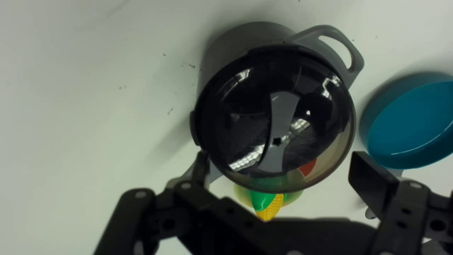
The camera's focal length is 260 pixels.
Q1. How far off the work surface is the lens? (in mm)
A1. 245

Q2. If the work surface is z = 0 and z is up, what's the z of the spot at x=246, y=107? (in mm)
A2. 103

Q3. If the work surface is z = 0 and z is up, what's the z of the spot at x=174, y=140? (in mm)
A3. 0

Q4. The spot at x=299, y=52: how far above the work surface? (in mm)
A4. 95

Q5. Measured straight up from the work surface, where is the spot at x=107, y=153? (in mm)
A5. 0

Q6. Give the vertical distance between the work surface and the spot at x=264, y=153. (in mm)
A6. 111

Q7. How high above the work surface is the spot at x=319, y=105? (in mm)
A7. 104

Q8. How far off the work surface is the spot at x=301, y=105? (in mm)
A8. 105

